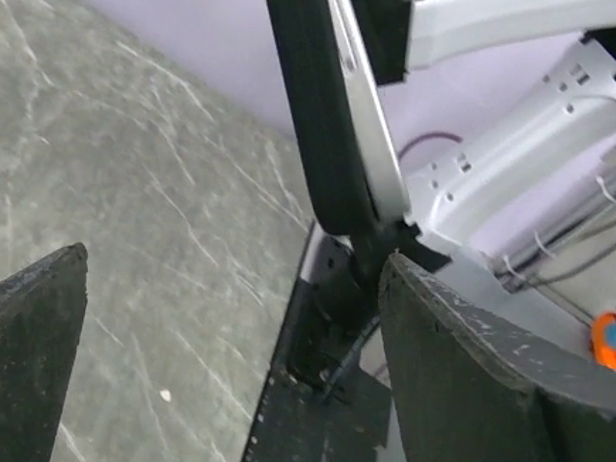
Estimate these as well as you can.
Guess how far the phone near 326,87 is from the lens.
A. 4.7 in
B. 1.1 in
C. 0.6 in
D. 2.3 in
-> A
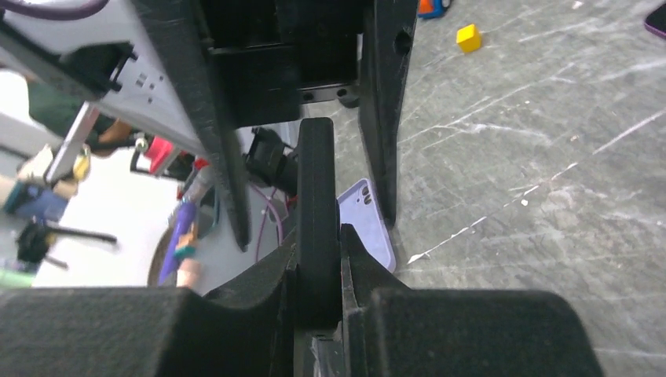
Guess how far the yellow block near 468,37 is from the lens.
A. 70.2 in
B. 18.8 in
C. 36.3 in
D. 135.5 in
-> B
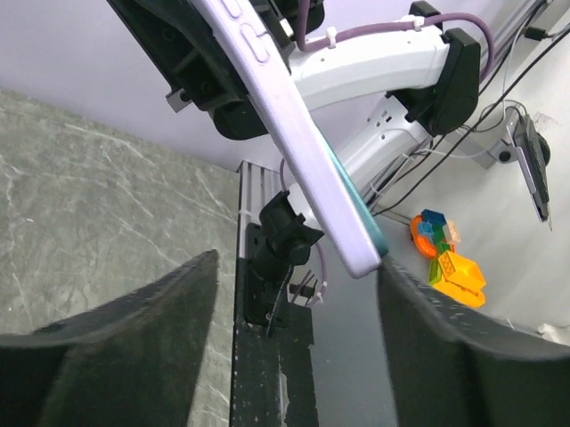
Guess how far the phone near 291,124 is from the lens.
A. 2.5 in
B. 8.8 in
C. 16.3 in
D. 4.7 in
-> D
